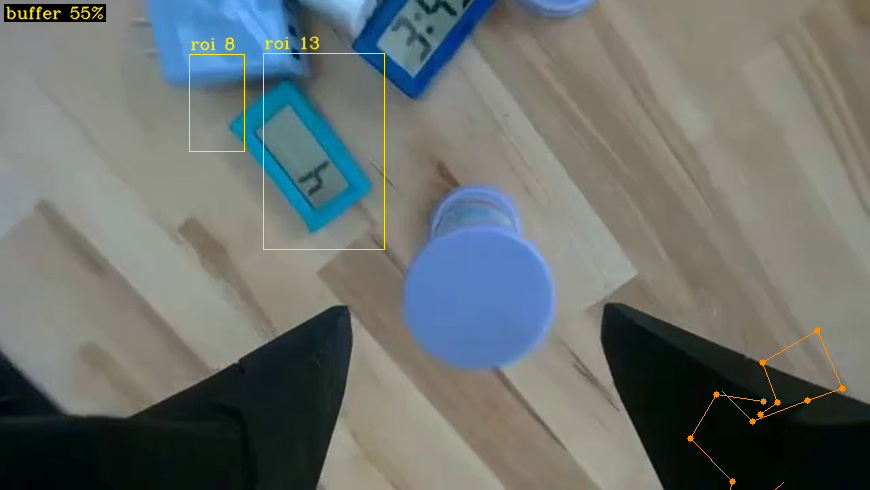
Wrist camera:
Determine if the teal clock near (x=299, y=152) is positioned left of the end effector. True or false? true
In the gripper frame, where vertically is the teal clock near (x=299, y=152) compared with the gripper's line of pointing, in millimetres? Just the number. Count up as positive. 24
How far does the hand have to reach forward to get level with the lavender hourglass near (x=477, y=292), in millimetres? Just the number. 16
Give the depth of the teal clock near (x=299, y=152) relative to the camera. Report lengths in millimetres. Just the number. 206
